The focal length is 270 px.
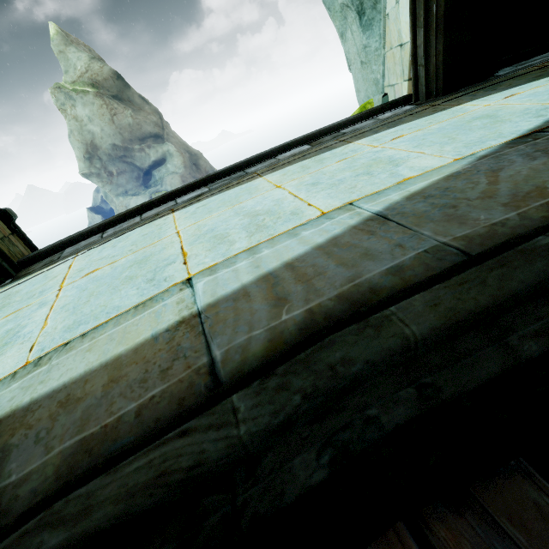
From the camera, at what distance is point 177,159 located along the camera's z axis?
37.7m

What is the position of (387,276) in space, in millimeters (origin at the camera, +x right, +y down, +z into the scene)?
(325, 6, 792)

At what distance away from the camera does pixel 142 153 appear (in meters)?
37.4

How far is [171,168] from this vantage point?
38.2 metres

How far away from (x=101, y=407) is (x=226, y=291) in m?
0.51

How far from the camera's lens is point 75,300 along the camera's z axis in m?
1.55

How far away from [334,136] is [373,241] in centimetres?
286

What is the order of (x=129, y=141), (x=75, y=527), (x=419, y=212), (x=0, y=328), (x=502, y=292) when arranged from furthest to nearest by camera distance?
(x=129, y=141) → (x=0, y=328) → (x=419, y=212) → (x=502, y=292) → (x=75, y=527)

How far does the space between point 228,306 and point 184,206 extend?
2.20 m

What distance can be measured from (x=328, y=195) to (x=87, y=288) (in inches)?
61.2

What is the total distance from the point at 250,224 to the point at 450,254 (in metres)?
1.09

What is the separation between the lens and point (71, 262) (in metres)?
2.48

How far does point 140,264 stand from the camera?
1.71m

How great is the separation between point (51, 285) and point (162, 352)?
5.82ft

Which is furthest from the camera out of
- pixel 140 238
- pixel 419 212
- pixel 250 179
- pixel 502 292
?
pixel 250 179

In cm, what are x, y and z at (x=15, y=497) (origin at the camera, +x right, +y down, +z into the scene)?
(-57, 49, 60)

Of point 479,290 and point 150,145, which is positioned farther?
point 150,145

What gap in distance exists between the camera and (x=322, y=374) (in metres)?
0.51

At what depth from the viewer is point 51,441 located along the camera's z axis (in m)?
0.70

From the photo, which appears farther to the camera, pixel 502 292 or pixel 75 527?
pixel 502 292

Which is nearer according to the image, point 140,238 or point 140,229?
point 140,238

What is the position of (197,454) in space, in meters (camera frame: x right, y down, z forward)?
(-0.13, 0.30, 0.46)

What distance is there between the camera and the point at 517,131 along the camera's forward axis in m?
1.39
